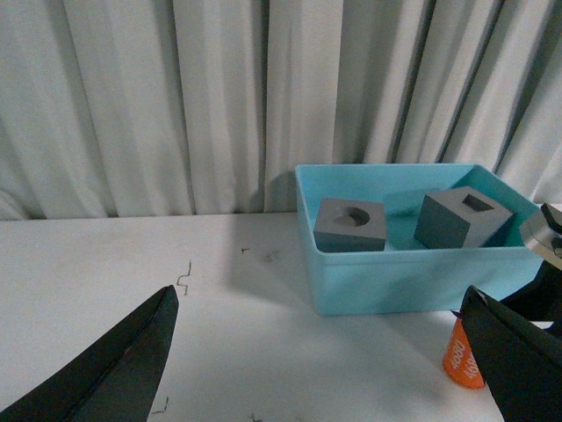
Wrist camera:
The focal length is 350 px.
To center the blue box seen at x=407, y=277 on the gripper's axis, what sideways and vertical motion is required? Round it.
right 14 cm; down 19 cm
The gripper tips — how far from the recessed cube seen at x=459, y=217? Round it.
~44 cm
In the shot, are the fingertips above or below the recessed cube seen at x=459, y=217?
below
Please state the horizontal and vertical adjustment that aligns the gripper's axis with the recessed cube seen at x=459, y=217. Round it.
right 24 cm; down 17 cm
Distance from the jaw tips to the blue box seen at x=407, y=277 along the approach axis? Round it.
~23 cm
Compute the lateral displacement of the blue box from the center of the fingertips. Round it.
right 14 cm
